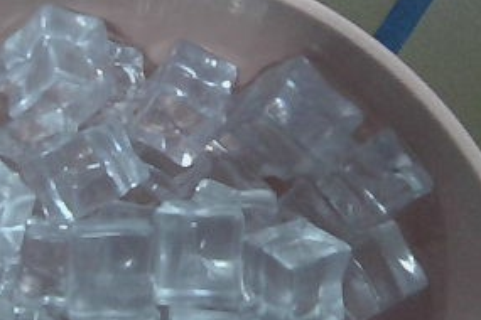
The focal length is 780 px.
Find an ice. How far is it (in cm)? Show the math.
Position in the image: (294, 263)
Opposite edges: (245, 278), (341, 278)
Apparent size = 341 - 245 = 96 px
Physical size ≈ 2.5 cm
Distance from the camera = focal length × physical size / apparent size = 780 × 2.5 / 96 = 20.3 cm
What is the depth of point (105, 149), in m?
0.206
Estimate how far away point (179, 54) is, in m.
0.211
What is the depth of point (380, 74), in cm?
16.9
